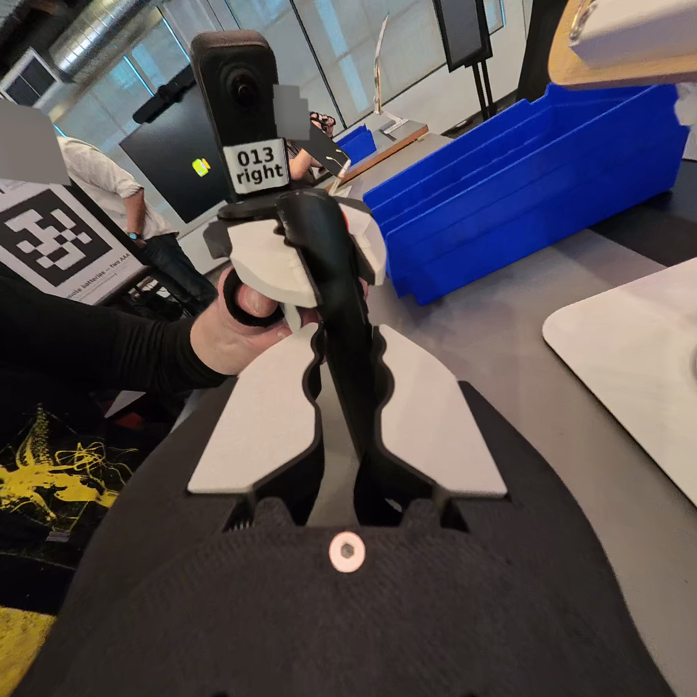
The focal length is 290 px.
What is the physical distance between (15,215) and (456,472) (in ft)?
3.02

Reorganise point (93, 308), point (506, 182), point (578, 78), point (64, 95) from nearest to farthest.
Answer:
point (578, 78) → point (506, 182) → point (93, 308) → point (64, 95)

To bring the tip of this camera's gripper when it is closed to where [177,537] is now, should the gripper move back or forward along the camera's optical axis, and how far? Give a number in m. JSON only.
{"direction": "back", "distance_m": 0.089}

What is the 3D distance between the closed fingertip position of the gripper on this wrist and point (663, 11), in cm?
15.1

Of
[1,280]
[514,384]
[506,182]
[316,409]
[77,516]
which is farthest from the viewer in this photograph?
[1,280]

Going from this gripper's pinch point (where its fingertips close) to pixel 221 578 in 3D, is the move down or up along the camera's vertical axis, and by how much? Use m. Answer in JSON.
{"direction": "down", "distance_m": 0.045}

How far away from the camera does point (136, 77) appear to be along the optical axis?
3.75 meters

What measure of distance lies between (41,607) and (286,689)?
38.0cm

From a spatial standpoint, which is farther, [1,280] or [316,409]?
[1,280]

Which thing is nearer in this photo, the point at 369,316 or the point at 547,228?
the point at 547,228

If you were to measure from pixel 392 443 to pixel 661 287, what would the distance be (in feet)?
0.89

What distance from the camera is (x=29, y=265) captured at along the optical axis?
1.995ft

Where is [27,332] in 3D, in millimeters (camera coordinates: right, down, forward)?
(-356, -18, 324)

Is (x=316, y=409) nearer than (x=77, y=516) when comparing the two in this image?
Yes

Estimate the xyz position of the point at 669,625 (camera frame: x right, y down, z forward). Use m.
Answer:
(0.128, 0.111, 0.117)

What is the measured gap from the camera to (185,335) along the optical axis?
14.71 inches

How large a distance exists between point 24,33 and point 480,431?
568.4 cm

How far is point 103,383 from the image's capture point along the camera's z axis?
1.286 feet

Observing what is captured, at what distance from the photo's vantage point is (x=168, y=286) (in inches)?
78.91

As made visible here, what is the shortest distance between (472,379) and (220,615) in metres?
0.23

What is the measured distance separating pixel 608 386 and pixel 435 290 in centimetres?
18.6

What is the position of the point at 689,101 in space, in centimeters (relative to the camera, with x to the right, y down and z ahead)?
(15.0, -10.8, 12.8)

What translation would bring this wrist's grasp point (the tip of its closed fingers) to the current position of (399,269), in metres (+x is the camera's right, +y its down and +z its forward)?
(0.054, -0.074, 0.165)

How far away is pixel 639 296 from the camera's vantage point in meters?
0.22

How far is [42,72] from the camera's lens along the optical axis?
321.2cm

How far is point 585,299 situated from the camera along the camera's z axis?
24.0 centimetres

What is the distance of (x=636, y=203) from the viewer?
292 mm
